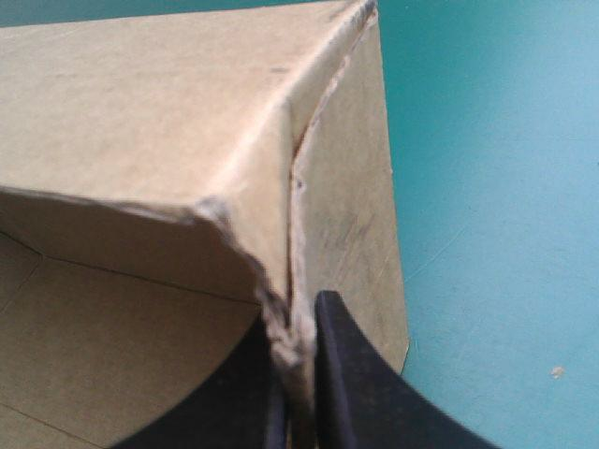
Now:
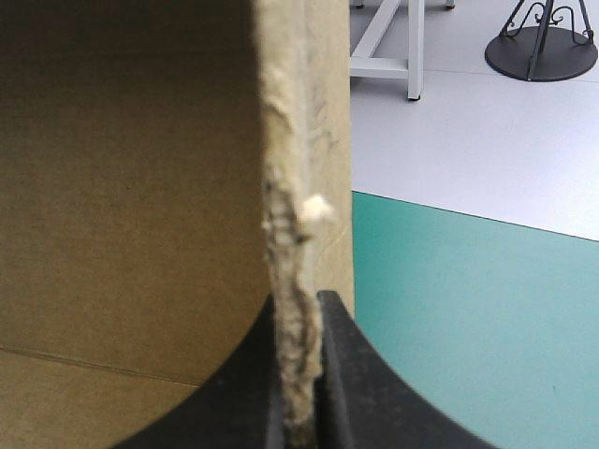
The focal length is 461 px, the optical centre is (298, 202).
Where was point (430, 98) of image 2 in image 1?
out of view
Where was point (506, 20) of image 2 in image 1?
out of view
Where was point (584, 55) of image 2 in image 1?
out of view
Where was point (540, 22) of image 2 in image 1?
out of view
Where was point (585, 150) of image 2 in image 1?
out of view
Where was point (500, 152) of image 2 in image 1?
out of view
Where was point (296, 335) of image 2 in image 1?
moved
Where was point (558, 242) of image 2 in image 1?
out of view
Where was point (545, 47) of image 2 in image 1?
out of view
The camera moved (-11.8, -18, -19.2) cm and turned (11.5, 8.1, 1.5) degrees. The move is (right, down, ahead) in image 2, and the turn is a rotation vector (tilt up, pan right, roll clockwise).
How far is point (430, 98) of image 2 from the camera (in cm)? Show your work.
In image 1: out of view, so can't triangulate
Depth ~ 223.3 cm
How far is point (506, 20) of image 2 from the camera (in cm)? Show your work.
In image 1: out of view, so can't triangulate
Depth ~ 263.6 cm
